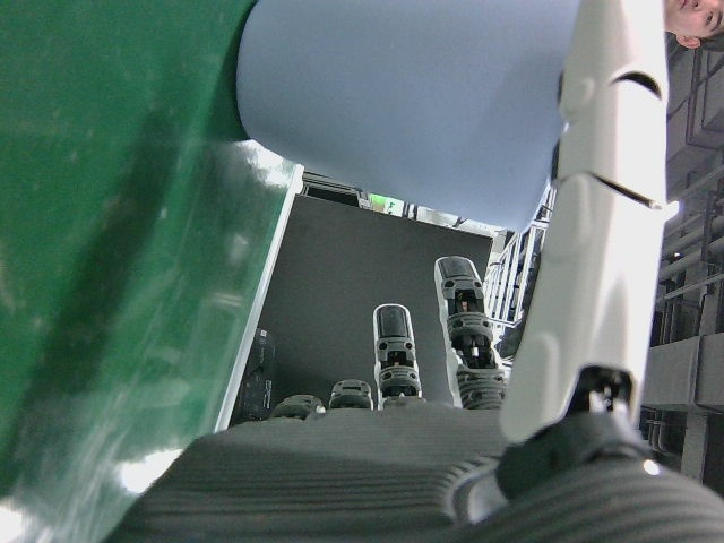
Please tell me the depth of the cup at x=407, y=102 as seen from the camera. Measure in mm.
About 134 mm.

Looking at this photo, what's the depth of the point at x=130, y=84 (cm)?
Maybe 9.6 cm.

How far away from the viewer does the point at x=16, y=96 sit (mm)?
70 mm or so.

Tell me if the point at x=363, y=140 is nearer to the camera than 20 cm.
Yep.

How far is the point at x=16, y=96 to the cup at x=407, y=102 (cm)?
About 8.8 cm.

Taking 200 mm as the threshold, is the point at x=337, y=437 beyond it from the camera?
Nope.

